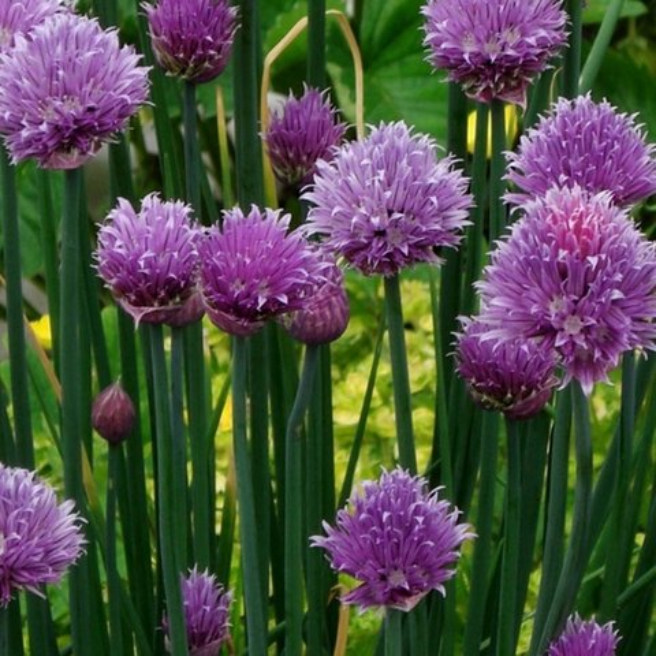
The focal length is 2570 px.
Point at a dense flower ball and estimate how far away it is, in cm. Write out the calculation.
Pixel: (388, 201)
Edge pixels: (309, 212), (466, 189)
Size in the image = sqrt((466 - 309)**2 + (212 - 189)**2) = 159 px
Physical size ~ 3.3 cm
Depth = focal length * physical size / size in the image = 2570 * 3.3 / 159 = 53.3 cm
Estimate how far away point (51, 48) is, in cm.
53.0
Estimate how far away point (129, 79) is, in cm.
53.1
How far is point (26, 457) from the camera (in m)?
0.626
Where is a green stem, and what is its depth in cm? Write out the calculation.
Pixel: (399, 375)
Edge pixels: (391, 276), (410, 472)
Size in the image = sqrt((410 - 391)**2 + (472 - 276)**2) = 197 px
Physical size ~ 4.2 cm
Depth = focal length * physical size / size in the image = 2570 * 4.2 / 197 = 54.8 cm
